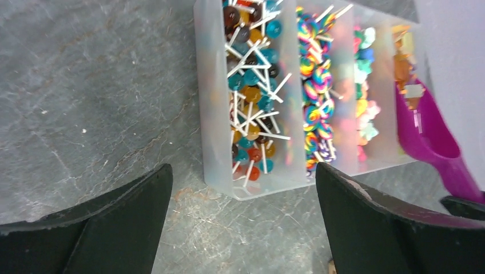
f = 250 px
gap between jaw tips and the magenta plastic scoop at (426, 140) in meters?
0.28 m
